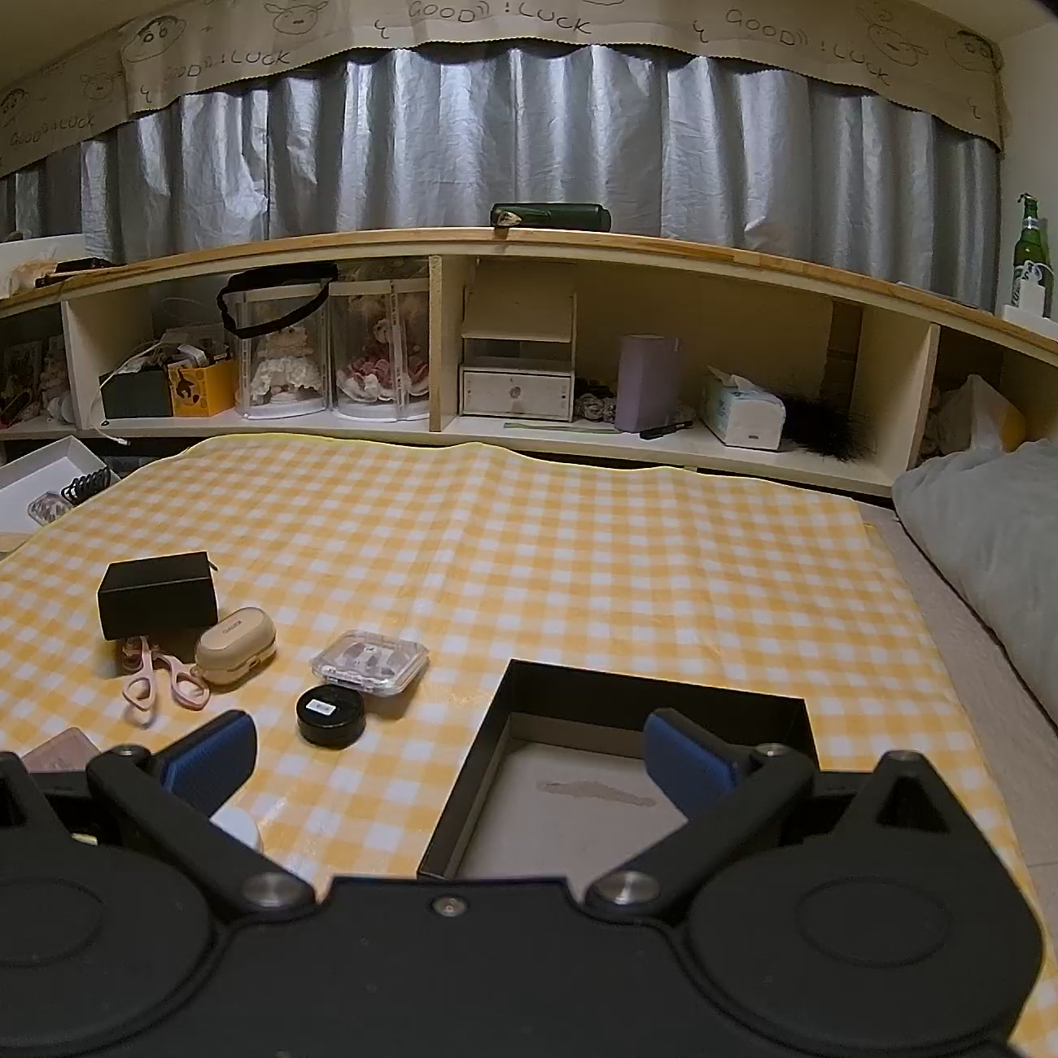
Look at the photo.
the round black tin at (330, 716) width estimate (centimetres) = 4.7
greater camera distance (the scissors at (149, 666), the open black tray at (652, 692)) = scissors
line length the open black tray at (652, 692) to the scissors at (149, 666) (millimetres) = 374
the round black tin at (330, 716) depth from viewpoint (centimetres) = 40.3
